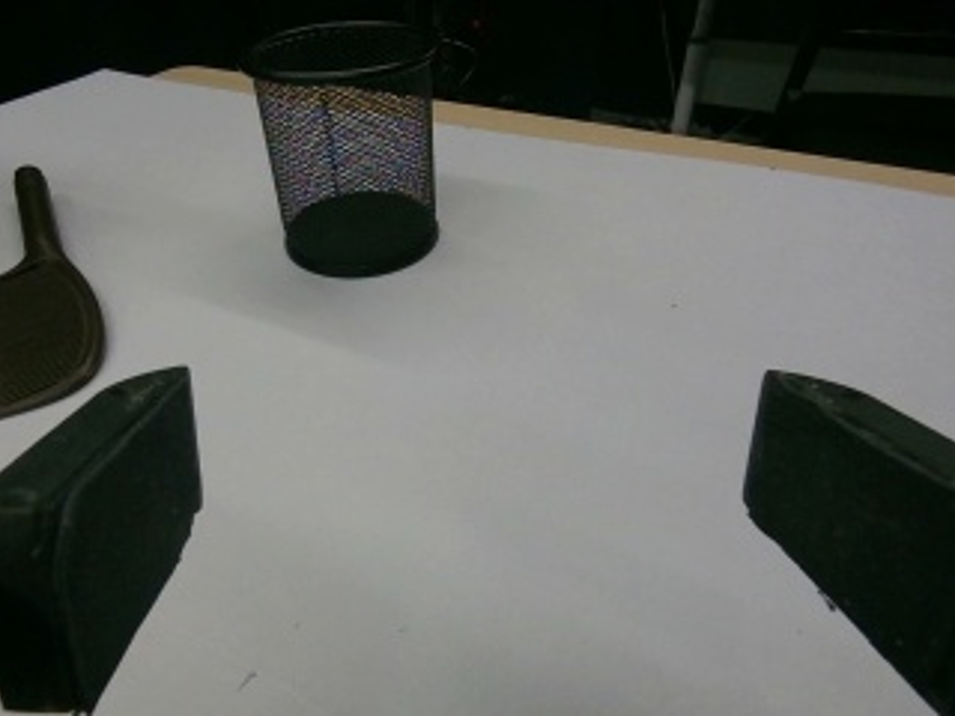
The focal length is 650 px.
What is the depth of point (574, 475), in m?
0.221
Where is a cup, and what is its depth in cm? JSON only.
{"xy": [329, 117], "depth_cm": 27.2}
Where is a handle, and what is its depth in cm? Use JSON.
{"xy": [43, 246], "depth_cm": 34.0}
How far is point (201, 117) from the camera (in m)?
0.512
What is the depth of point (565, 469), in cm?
22.3
